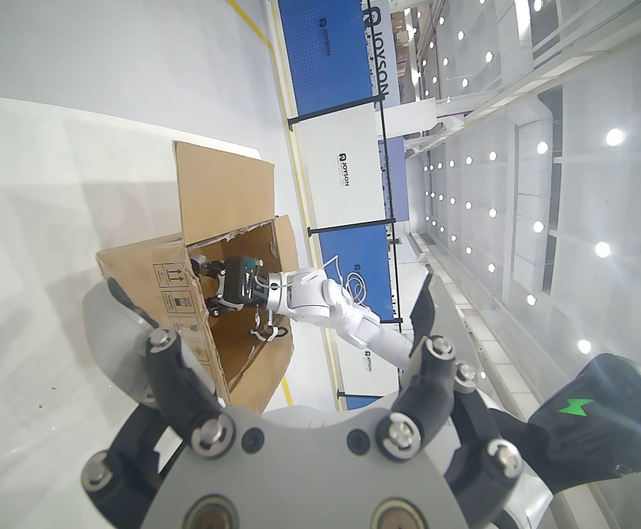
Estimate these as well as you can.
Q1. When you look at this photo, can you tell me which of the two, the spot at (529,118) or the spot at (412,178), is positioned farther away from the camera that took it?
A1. The spot at (412,178).

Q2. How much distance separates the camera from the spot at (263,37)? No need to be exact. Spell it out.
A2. Two hundred fifty centimetres.

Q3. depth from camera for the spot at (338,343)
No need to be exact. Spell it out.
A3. Three hundred ninety centimetres.

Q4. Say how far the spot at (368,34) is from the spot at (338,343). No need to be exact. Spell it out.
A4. Three hundred ninety-seven centimetres.

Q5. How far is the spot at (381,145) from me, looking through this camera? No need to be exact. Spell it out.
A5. Two hundred ninety-one centimetres.

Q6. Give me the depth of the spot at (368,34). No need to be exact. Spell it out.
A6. Two hundred fifty-eight centimetres.

